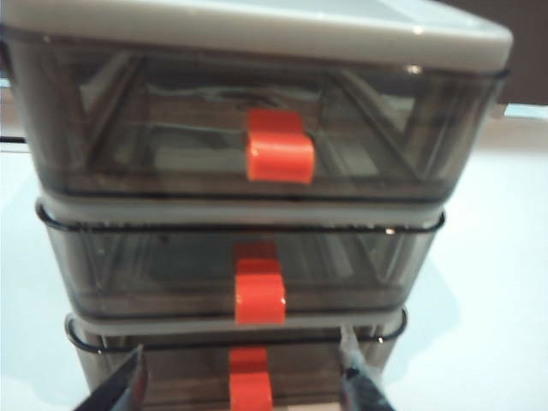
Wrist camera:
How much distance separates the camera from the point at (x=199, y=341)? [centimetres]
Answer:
About 15.3 cm from the camera.
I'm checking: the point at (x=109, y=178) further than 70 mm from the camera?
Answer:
yes
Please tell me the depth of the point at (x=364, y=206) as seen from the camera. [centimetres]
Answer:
Estimated at 13.1 cm.
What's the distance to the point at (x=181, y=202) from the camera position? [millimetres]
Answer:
About 120 mm from the camera.
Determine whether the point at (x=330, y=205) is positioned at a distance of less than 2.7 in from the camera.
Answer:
no
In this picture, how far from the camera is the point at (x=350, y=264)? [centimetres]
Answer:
It's 14.6 cm away.
